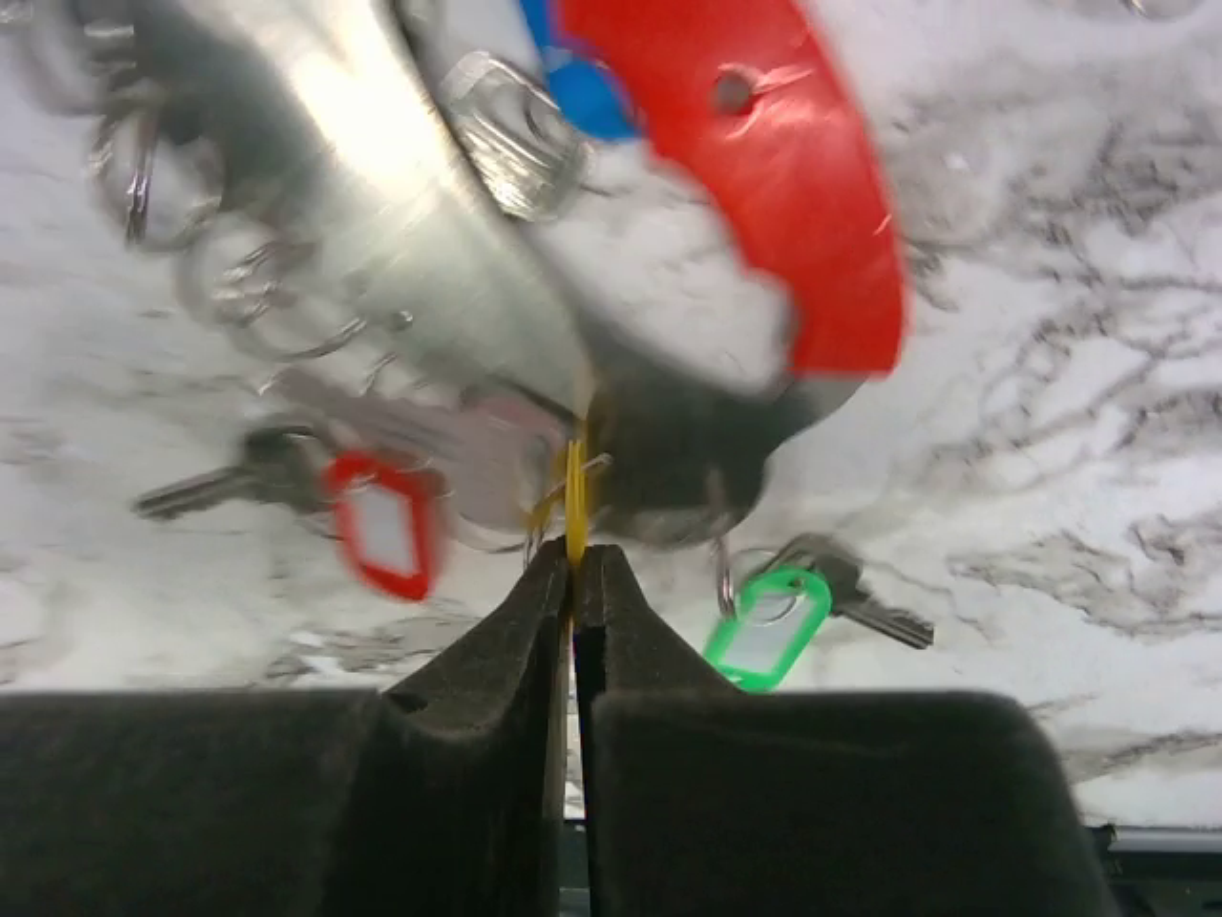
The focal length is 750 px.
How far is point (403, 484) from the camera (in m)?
0.165
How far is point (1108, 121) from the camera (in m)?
0.122
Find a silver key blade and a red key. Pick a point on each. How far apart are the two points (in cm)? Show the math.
Silver key blade: at (902, 625), depth ≈ 19.0 cm
Red key: at (388, 530), depth ≈ 17.3 cm
Offset across the image ≈ 12.8 cm
Depth offset = 19.0 - 17.3 = 1.7 cm
Straight-line distance = √(offset across the image² + depth offset²) = √(12.8² + 1.7²) = 12.9 cm
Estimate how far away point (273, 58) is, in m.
0.116
